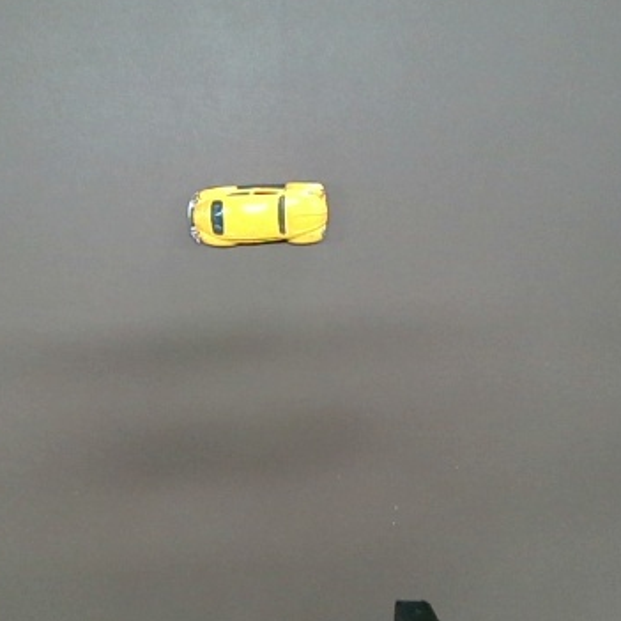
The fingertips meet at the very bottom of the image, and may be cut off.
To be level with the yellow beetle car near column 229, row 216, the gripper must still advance 0.374m.
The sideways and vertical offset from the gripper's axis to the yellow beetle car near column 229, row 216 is 0.003m right and 0.134m up.
